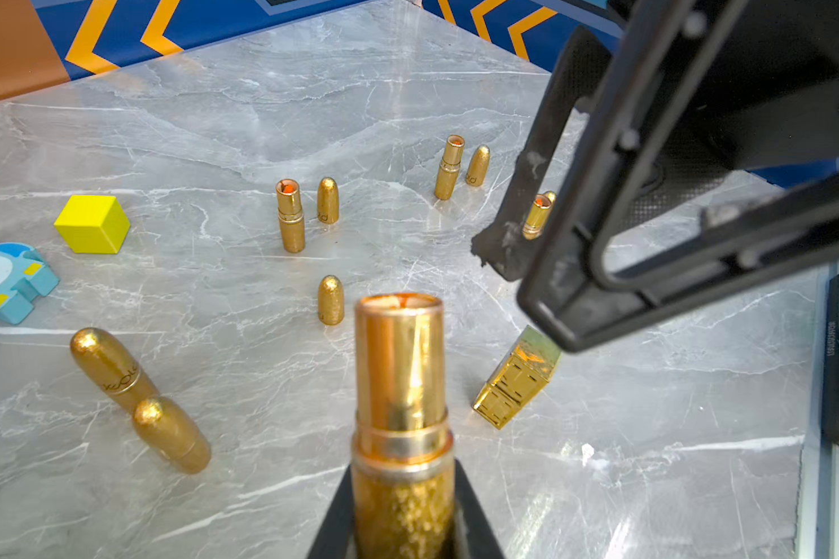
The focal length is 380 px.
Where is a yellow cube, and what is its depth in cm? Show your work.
Pixel: (92, 224)
Edge pixels: (91, 252), (92, 195)
Size in the image = sqrt((92 - 91)^2 + (252 - 195)^2) = 57 px
Physical size ≈ 3.9 cm
Distance from the camera = focal length * physical size / size in the image = 380 * 3.9 / 57 = 26.0 cm
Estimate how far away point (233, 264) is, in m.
0.298
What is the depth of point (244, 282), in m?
0.290
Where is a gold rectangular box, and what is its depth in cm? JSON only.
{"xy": [521, 377], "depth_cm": 20.8}
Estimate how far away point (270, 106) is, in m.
0.432
